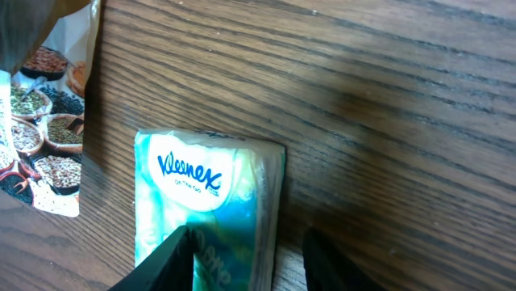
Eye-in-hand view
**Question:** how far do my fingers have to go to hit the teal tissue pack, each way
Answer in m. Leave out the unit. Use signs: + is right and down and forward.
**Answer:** [-0.015, -0.018, -0.001]

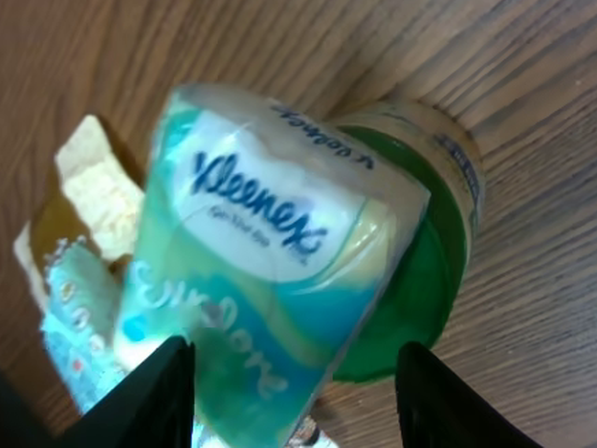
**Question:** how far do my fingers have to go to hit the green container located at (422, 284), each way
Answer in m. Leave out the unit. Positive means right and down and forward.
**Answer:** [0.026, -0.012, 0.012]

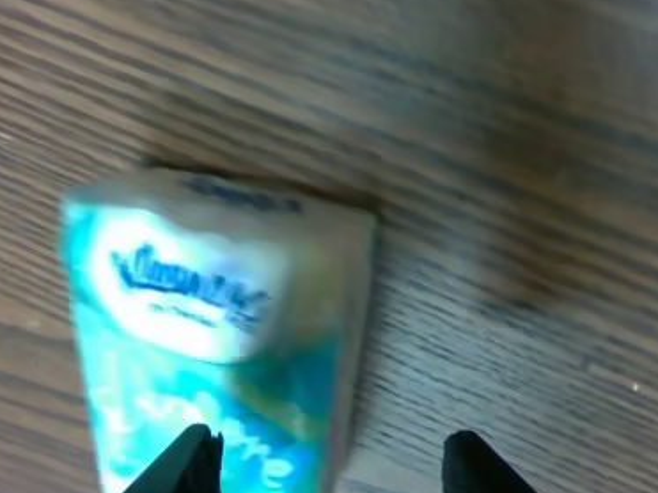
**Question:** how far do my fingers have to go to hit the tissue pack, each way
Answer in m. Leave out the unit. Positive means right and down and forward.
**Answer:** [-0.022, -0.013, 0.010]

